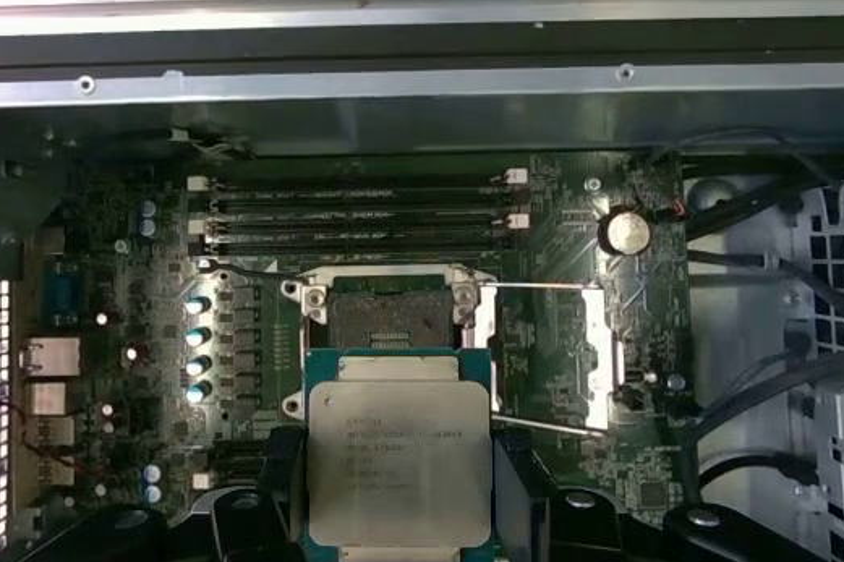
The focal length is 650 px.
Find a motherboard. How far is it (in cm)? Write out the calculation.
Location: (204, 284)
Endpoints: (26, 337), (690, 337)
Span in the image = 690 - 26 = 664 px
True span ~ 30.4 cm
Distance = focal length * true span / span in the image = 650 * 30.4 / 664 = 29.8 cm
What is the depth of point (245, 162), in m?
0.313
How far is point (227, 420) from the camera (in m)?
0.305
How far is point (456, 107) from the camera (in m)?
0.220
